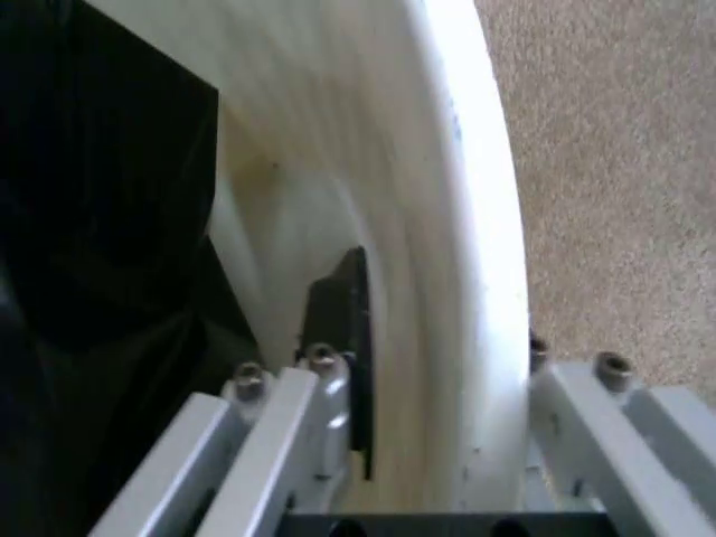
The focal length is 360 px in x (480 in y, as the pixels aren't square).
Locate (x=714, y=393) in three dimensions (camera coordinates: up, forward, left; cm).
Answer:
(-7.5, 29.2, -29.3)

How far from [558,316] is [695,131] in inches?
6.17

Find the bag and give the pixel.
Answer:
[100, 225]

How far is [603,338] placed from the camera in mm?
302

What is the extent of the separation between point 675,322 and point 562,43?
20.0 cm

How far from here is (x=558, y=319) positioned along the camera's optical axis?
30.7 centimetres

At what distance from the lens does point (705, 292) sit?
0.291m

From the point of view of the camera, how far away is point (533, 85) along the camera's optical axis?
31.6cm

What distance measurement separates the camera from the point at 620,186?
11.92 inches

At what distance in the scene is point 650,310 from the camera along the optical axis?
11.70 inches

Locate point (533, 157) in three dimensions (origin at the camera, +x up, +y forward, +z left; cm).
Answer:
(7.4, 31.4, -15.6)

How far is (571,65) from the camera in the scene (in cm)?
31.1

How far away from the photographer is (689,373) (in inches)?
11.64

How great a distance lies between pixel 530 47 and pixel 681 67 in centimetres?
12.0

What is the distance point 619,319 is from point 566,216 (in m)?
0.077
